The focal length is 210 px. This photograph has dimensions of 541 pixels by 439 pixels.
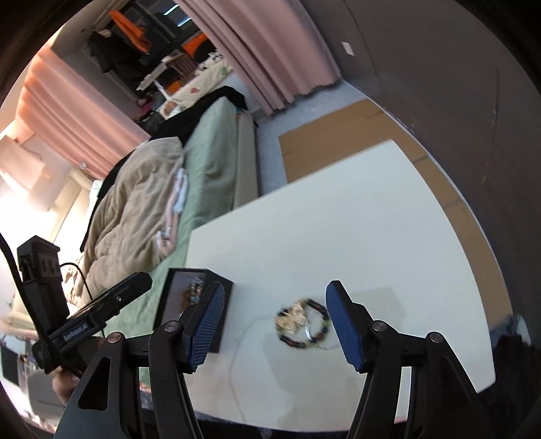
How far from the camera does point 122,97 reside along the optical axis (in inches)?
63.99

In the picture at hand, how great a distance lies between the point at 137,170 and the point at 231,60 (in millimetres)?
1079

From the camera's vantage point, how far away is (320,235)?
0.274 meters

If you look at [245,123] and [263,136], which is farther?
[263,136]

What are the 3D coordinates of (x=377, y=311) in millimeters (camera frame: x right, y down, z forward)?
(110, 84, 188)

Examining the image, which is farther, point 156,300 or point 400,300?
point 156,300

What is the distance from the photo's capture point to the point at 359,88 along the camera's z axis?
111.7cm

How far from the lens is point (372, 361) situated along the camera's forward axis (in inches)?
2.37

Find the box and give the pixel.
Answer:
(223, 315)

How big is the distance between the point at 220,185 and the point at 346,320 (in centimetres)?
65.3

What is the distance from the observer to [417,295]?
0.171 metres

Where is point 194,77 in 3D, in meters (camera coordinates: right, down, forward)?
(-0.783, -1.534, 1.533)

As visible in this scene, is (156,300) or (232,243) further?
(156,300)

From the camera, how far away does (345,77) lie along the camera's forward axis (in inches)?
48.58

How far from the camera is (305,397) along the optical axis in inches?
6.90

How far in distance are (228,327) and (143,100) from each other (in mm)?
2768

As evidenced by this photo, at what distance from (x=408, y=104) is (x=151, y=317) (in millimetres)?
1167

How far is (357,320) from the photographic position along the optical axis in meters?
0.083
